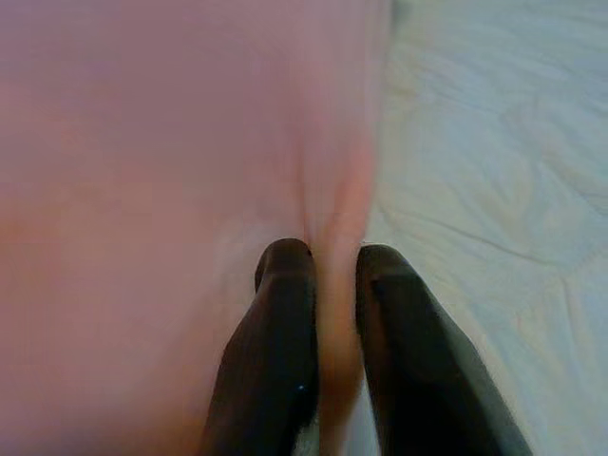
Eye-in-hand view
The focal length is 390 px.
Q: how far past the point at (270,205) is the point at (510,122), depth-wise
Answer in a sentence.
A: The point at (510,122) is 5.2 inches farther back.
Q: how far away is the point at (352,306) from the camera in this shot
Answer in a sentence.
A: The point at (352,306) sits about 3.2 inches away.
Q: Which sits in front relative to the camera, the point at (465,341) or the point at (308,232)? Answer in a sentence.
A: The point at (465,341) is closest.
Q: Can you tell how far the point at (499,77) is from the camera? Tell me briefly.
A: 10.7 inches.
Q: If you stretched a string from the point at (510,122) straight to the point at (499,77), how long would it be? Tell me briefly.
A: Straight line: 1.9 inches.
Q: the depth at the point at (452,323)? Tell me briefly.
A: About 2.7 inches from the camera.
